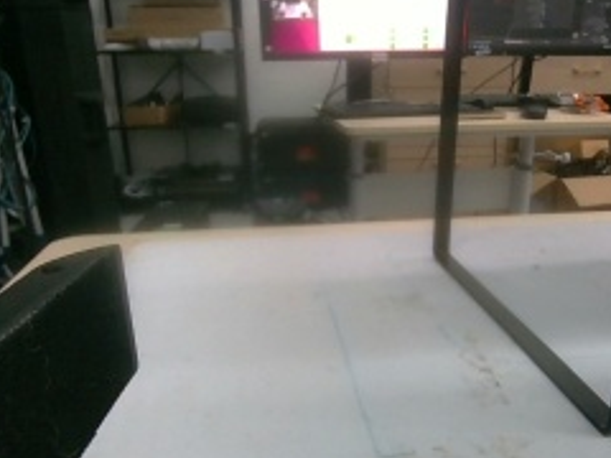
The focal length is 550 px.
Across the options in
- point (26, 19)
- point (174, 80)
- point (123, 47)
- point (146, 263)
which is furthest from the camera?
point (174, 80)

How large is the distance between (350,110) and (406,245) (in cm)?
117.7

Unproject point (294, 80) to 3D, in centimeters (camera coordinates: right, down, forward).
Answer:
(-5.8, -81.6, 308.4)

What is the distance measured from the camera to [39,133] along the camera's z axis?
210.4 centimetres

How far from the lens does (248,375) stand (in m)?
0.248

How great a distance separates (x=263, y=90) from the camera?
308.9 cm

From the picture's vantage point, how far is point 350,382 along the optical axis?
0.238 m

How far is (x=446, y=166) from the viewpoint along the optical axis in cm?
35.8

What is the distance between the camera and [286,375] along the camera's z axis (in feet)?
0.810

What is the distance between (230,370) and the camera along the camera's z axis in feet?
0.832

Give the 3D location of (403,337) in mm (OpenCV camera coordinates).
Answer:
(49, 54, 274)

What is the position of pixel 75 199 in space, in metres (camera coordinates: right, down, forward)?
(-0.876, -0.110, 2.178)

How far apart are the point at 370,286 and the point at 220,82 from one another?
2912 millimetres

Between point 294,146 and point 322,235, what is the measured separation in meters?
2.287

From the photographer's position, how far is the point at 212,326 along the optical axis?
0.962 ft

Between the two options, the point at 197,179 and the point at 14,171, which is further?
the point at 197,179

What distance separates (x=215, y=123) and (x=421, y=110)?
5.157ft

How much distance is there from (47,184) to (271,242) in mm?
1996

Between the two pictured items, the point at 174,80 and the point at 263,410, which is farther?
the point at 174,80

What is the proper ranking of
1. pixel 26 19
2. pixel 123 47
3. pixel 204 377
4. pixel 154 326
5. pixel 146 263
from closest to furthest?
pixel 204 377, pixel 154 326, pixel 146 263, pixel 26 19, pixel 123 47

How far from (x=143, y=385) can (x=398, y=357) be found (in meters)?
0.115

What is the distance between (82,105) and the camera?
213.2 cm

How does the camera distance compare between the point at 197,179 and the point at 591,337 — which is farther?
the point at 197,179
